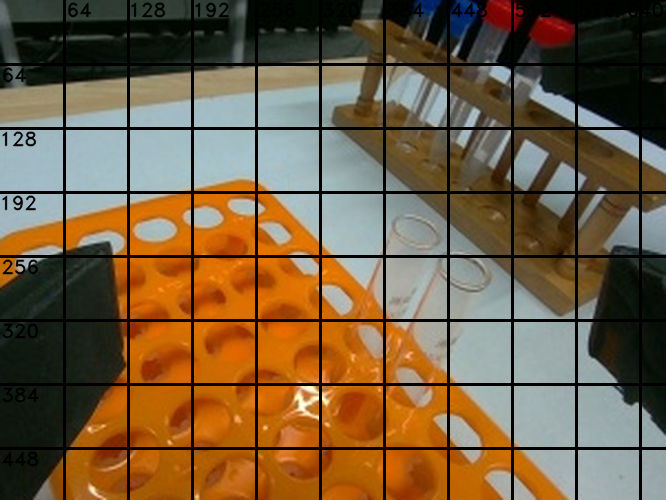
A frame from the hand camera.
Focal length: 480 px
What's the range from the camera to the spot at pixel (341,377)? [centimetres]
roughly 16.6 centimetres
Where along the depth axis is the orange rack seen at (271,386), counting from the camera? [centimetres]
roughly 16.1 centimetres
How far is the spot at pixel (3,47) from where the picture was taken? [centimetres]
roughly 135.7 centimetres
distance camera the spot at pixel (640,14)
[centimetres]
roughly 27.0 centimetres
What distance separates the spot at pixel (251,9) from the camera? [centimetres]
roughly 222.0 centimetres
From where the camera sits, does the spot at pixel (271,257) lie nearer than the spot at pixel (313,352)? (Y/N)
N
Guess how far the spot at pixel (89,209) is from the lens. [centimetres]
roughly 27.4 centimetres
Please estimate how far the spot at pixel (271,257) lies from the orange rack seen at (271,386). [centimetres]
roughly 6.0 centimetres
